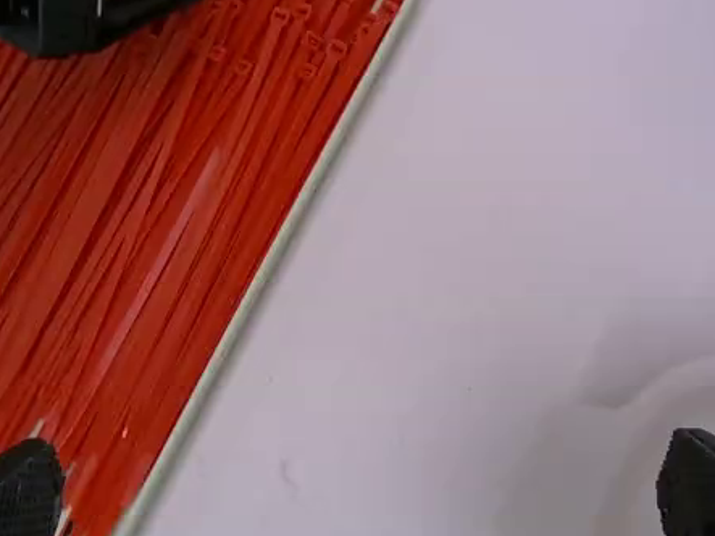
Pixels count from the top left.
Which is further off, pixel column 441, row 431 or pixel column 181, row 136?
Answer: Pixel column 181, row 136
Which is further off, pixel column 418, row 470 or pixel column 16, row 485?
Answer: Pixel column 418, row 470
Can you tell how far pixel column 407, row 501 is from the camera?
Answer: 269 mm
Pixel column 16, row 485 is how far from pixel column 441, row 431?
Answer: 207 mm
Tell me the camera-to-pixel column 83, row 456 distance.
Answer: 303 mm
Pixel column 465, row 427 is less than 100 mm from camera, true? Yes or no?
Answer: No
